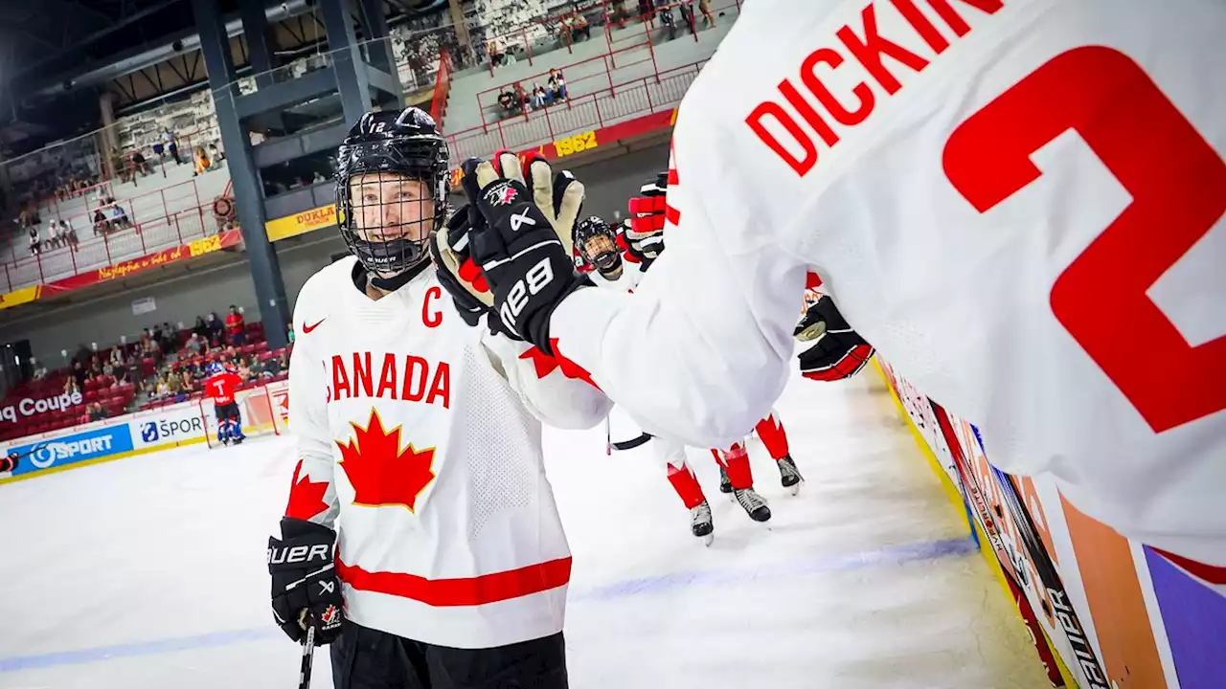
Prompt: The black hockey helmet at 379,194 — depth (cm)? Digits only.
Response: 178.4

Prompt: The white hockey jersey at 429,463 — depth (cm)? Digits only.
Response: 168.3

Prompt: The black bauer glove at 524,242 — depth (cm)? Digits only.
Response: 120.3

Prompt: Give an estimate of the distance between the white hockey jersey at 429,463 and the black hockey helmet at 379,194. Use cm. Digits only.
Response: 56.6

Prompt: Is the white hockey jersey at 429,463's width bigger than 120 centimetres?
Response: no

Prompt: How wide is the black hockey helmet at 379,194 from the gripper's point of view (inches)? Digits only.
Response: 9.0

